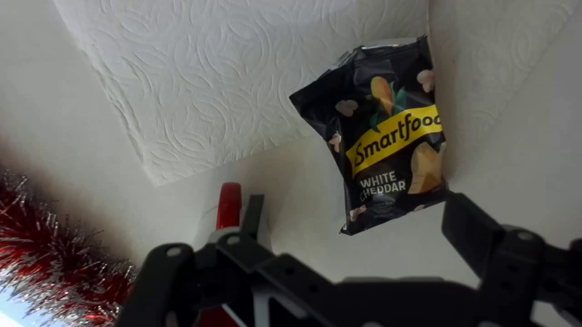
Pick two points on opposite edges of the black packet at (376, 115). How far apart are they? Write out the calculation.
True size ≈ 14.9 cm
Opposite edges: (352, 51), (412, 210)
Size in pixels = √((412 - 352)² + (210 - 51)²) = 170 px
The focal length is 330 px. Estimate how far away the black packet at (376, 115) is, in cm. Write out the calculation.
Depth = focal length × true size / size in pixels = 330 × 14.9 / 170 = 28.9 cm
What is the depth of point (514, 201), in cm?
36.5
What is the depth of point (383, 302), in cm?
8.7
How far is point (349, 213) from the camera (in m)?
0.291
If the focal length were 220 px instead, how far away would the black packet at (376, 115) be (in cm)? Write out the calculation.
Depth = focal length × true size / size in pixels = 220 × 14.9 / 170 = 19.3 cm
